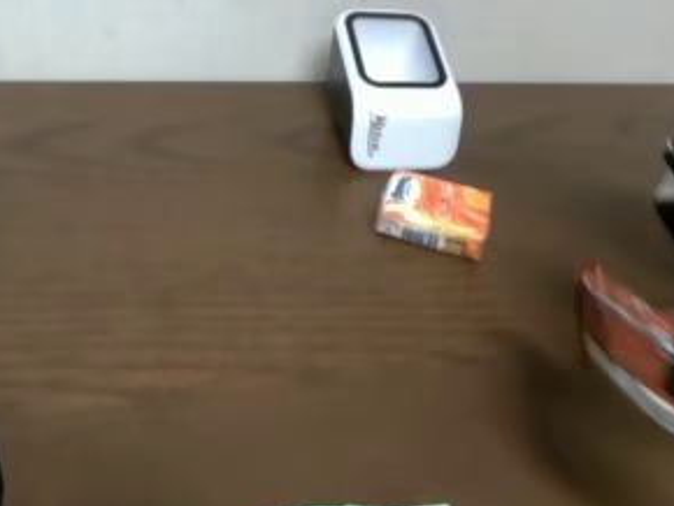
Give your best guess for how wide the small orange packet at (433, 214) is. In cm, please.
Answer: 7.6 cm.
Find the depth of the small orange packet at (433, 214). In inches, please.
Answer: 20.9 in.
